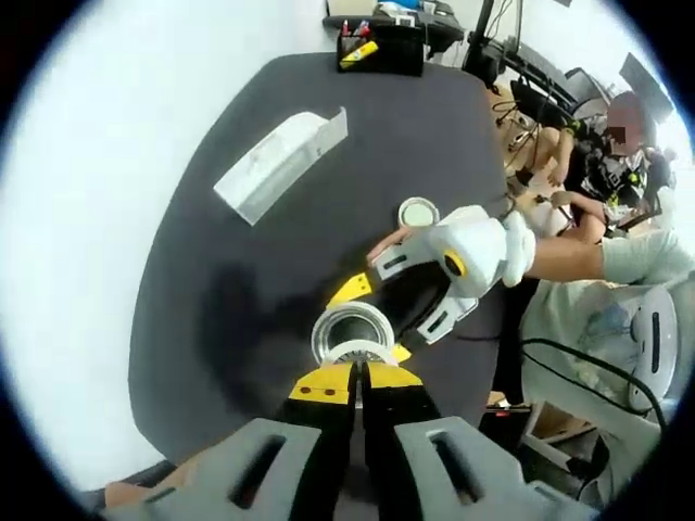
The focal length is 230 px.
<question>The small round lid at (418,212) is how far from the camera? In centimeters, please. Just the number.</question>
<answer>32.0</answer>
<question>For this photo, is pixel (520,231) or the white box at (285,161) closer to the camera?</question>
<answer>pixel (520,231)</answer>
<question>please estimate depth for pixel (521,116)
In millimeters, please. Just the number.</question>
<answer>1238</answer>
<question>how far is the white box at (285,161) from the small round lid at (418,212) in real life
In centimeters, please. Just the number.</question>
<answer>21.0</answer>
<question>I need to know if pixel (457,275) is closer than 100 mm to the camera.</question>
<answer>No.</answer>
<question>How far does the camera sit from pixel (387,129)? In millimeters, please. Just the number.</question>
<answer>385</answer>
